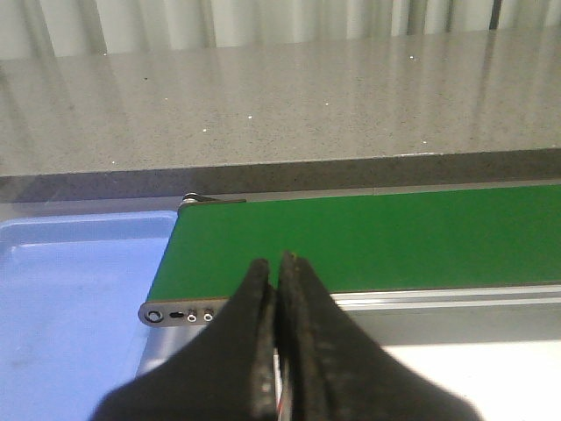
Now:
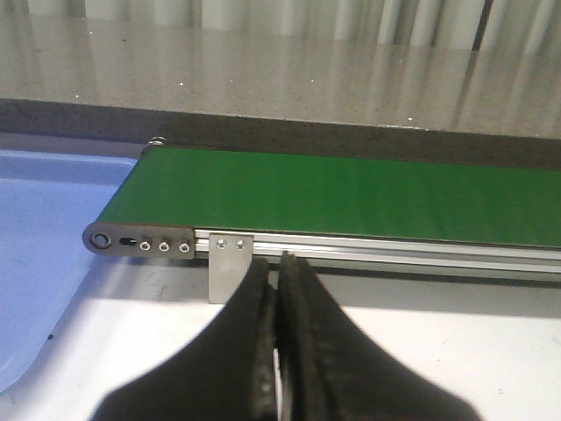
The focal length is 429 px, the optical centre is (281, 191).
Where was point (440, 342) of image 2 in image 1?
[467, 377]
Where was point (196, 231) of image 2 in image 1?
hidden
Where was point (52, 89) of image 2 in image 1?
[91, 157]
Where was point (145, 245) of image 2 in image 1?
[191, 317]
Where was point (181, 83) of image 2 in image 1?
[205, 129]
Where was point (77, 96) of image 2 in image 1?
[113, 161]
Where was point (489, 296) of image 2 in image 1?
[513, 322]
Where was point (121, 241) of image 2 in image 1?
[171, 315]
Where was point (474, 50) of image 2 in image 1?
[492, 29]
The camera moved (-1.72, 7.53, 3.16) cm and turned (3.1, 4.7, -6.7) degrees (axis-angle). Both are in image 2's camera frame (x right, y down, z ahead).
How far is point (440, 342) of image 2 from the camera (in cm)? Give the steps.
Match in image 1: (467, 377)
Lens distortion: small
Without the rotation = (467, 377) rotated by (-3.1, -4.7, 6.7) degrees = (407, 418)
Parallax in y = 418 - 342 = 76 px
Pixels from centre = 418 - 191 = 227 px
Depth = (focal length * move down - pixels from centre * move ahead) / parallax = (429 * 7.53 - 227 * 3.16) / 76 = (3230.37 - 717.32) / 76 = 2513.05 / 76 = 33.1 cm
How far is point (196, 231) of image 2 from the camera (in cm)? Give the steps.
Match in image 1: hidden, so can't triangulate
Estimated depth ≈ 32.7 cm
